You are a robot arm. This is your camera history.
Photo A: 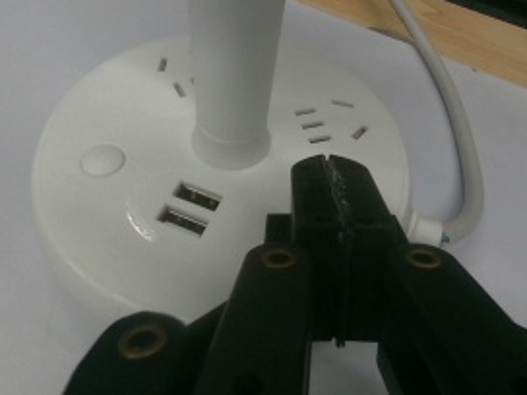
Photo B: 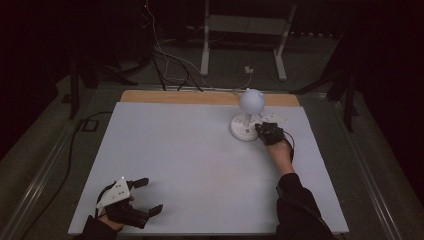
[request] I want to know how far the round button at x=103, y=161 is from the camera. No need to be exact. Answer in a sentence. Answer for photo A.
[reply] From the lens, the round button at x=103, y=161 is about 123 mm away.
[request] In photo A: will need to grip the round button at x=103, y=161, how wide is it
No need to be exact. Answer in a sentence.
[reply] A gripper closing on the round button at x=103, y=161 needs an opening of about 12 mm.
